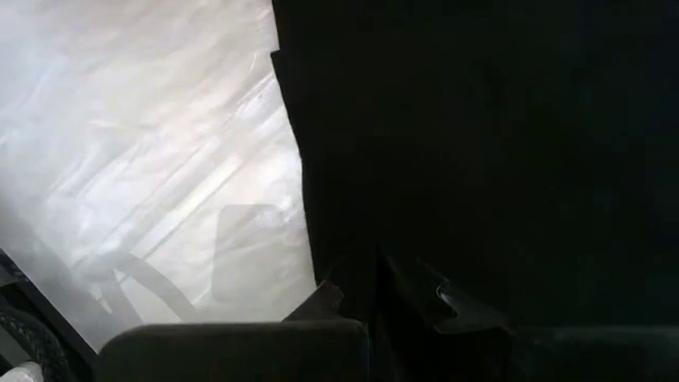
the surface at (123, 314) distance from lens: 13.8 cm
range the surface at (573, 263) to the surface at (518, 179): 4.4 cm
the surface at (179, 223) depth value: 13.7 cm
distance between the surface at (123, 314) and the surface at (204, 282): 3.5 cm
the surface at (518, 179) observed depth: 14.8 cm
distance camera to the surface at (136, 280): 13.7 cm
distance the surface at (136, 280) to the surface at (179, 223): 2.9 cm
